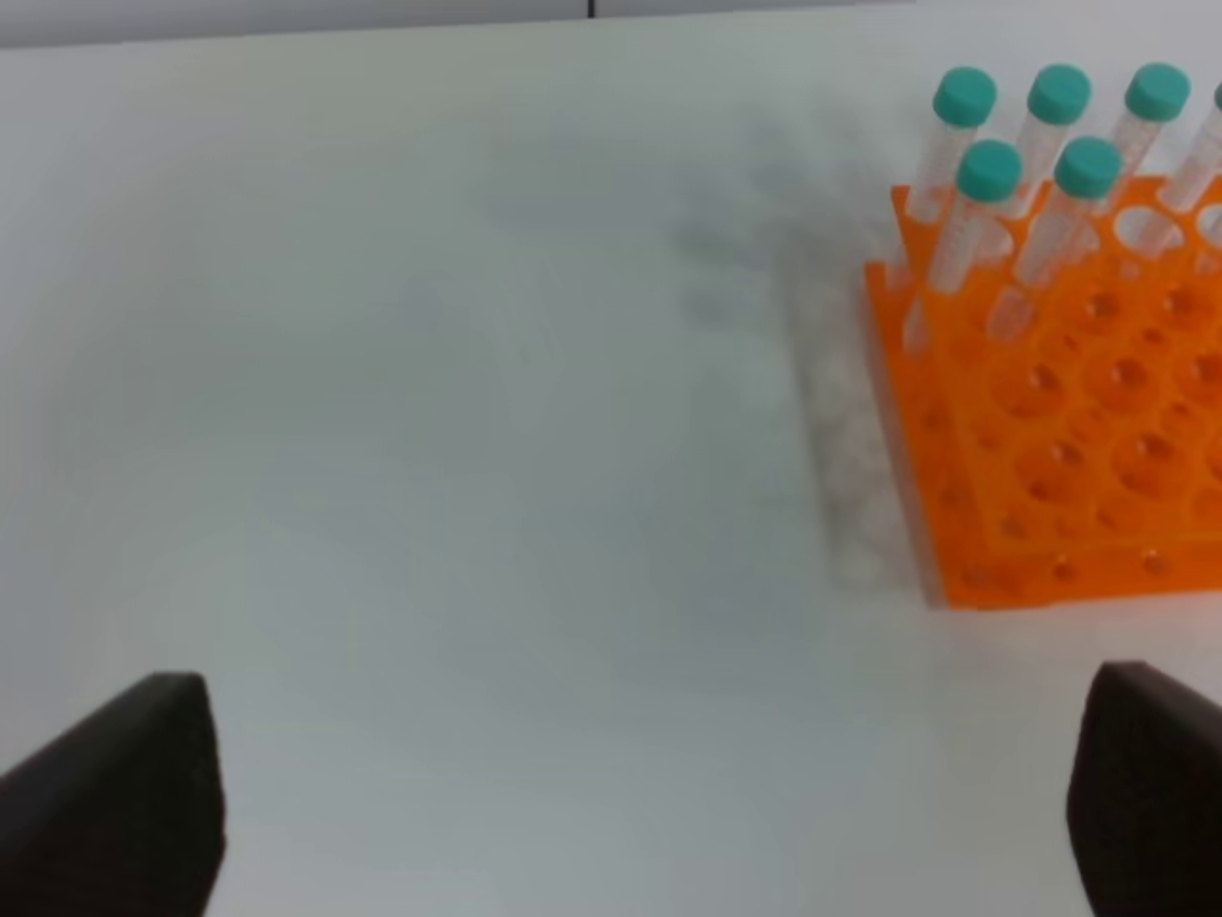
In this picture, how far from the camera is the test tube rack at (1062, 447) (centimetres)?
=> 42.3 centimetres
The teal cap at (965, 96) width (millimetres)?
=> 20 millimetres
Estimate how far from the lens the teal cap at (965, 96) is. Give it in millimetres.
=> 424 millimetres
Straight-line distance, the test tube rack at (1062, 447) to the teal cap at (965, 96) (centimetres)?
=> 13.2 centimetres
